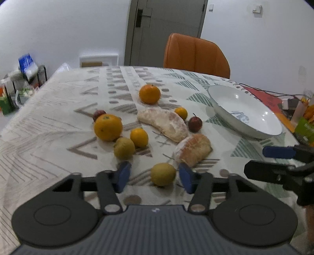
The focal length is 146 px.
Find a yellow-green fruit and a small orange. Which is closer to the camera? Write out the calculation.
Yellow-green fruit: at (162, 174), depth ≈ 14.8 cm
Small orange: at (139, 137), depth ≈ 19.0 cm
Comparison: 14.8 < 19.0
Answer: yellow-green fruit
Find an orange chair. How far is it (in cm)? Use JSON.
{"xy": [196, 52], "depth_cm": 77.4}
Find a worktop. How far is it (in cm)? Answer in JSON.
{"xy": [49, 121], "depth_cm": 20.1}
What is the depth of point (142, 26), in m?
1.32
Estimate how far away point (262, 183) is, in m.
0.17
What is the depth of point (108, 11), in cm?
110.7
